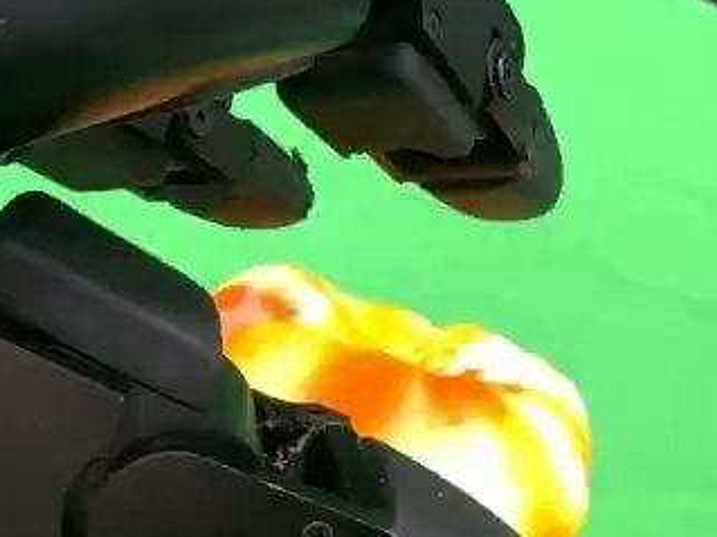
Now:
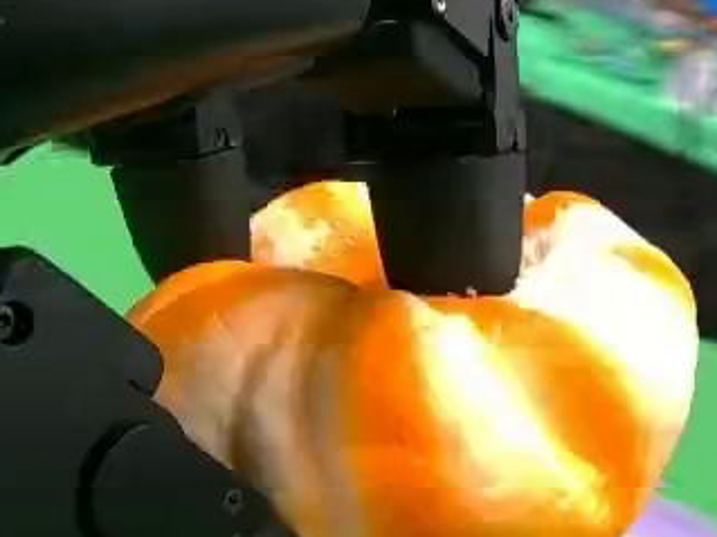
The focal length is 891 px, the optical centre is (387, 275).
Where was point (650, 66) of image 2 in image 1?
out of view
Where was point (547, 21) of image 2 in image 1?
out of view
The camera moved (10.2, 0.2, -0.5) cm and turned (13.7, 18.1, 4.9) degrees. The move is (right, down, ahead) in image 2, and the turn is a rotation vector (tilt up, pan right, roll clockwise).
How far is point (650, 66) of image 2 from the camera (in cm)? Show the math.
Match in image 1: out of view, so can't triangulate
Depth by eye ≈ 116.6 cm
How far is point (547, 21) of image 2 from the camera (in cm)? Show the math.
Match in image 1: out of view, so can't triangulate
Depth by eye ≈ 125.9 cm
